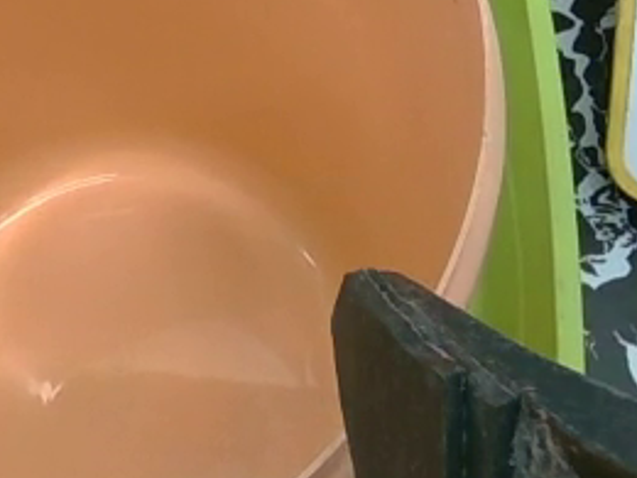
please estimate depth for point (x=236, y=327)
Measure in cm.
43.5cm
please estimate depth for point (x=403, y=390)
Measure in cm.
12.4cm
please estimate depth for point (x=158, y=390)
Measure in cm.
42.6cm
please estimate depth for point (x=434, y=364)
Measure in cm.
11.4cm
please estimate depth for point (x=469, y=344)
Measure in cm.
11.7cm
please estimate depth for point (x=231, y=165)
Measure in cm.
44.5cm
